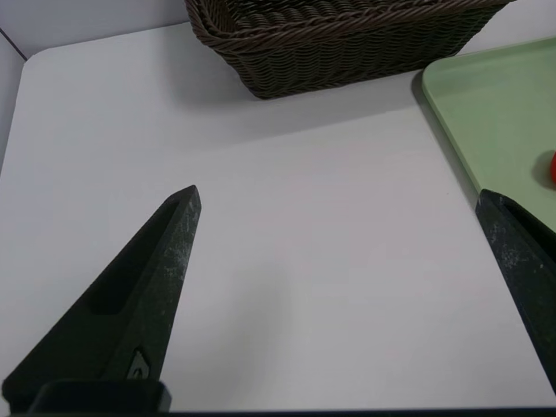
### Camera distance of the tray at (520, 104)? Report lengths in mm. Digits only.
349

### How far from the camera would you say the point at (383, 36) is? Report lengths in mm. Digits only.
320

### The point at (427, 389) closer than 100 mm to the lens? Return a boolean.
false

